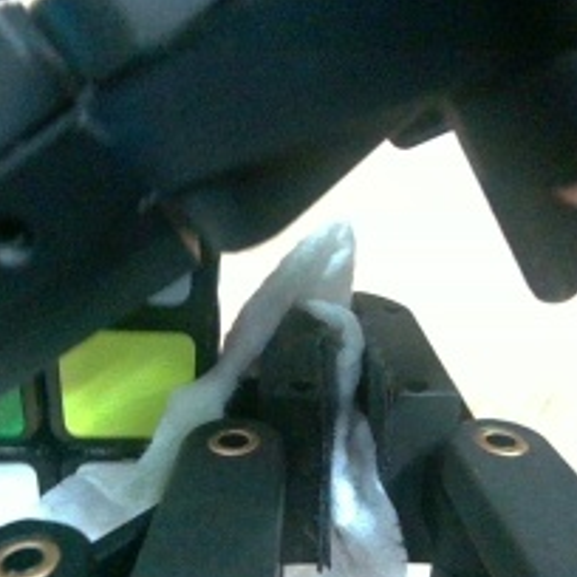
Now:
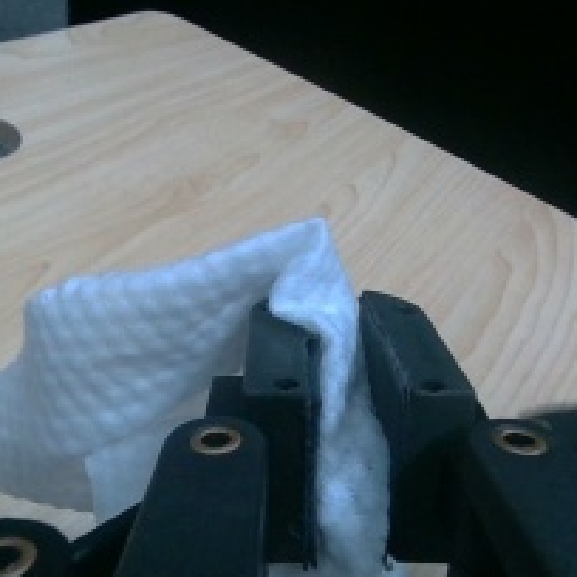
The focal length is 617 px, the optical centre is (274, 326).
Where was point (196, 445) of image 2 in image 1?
on the gripper
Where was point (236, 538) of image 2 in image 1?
on the gripper
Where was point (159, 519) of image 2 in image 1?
on the gripper
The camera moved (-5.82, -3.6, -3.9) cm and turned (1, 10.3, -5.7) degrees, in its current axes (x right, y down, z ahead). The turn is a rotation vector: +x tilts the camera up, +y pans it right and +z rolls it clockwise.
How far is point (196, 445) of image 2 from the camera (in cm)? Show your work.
Same point in image 1: it moves with the camera, so can't triangulate
Estimated depth ≈ 6.8 cm
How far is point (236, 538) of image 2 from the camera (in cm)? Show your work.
Same point in image 1: it moves with the camera, so can't triangulate
Estimated depth ≈ 5.5 cm
